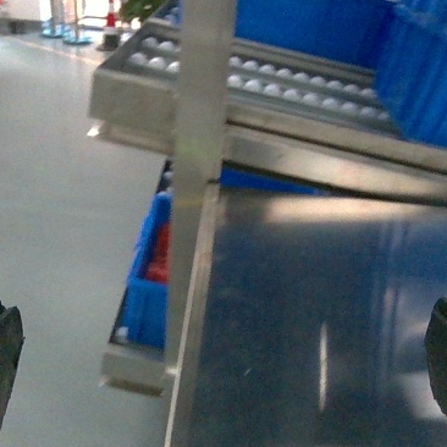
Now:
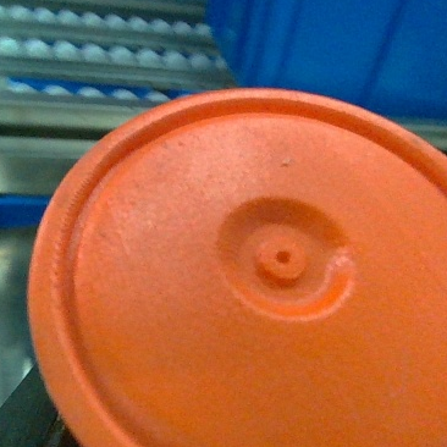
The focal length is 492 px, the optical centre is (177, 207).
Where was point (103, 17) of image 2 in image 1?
[294, 73]
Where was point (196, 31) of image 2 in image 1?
[363, 93]
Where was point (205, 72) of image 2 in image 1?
[372, 121]
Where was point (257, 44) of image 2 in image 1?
[426, 101]
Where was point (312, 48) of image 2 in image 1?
out of view
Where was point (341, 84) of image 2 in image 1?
out of view
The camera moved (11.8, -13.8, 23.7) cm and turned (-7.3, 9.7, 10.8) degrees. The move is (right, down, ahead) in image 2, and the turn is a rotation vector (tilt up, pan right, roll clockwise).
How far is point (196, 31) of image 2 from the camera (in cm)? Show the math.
In image 1: (363, 93)
Lens distortion: small
Without the rotation = (363, 93) rotated by (7.3, -9.7, -10.8) degrees = (249, 6)
Disparity in x = 249 - 196 = 53 px
Pixels from centre = 249 - 177 = 72 px
Depth = (focal length × move right - pixels from centre × move ahead) / disparity = (492 × 11.8 - 72 × 23.7) / 53 = (5805.6 - 1706.4) / 53 = 4099.2 / 53 = 77.3 cm
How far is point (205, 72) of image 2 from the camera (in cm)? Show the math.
In image 1: (372, 121)
Lens distortion: small
Without the rotation = (372, 121) rotated by (7.3, -9.7, -10.8) degrees = (261, 33)
Disparity in x = 261 - 205 = 56 px
Pixels from centre = 261 - 177 = 84 px
Depth = (focal length × move right - pixels from centre × move ahead) / disparity = (492 × 11.8 - 84 × 23.7) / 56 = (5805.6 - 1990.8) / 56 = 3814.8 / 56 = 68.1 cm
